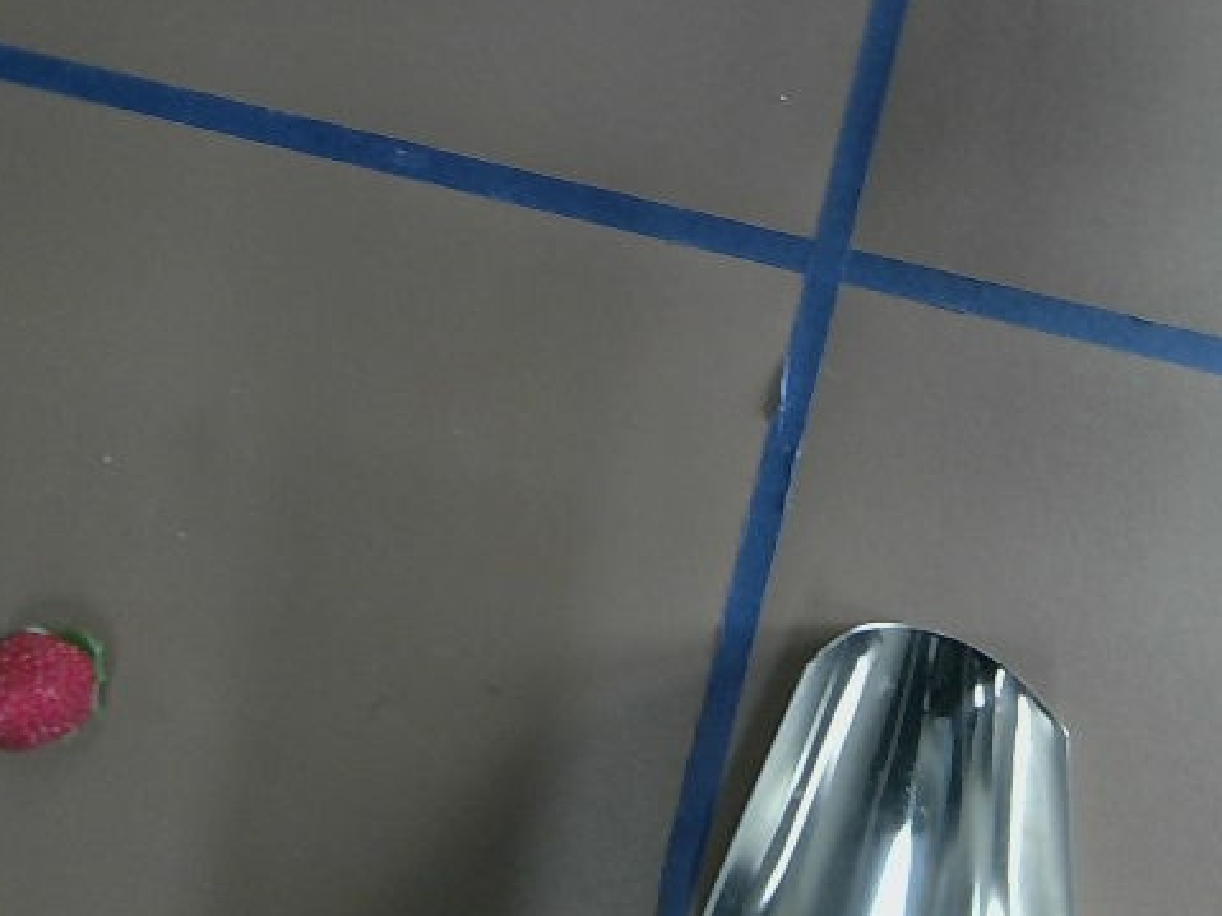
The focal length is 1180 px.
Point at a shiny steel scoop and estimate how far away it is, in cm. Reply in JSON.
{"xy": [853, 825], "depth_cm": 30.4}
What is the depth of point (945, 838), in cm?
30.5
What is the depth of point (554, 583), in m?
0.33
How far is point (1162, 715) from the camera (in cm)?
32.4
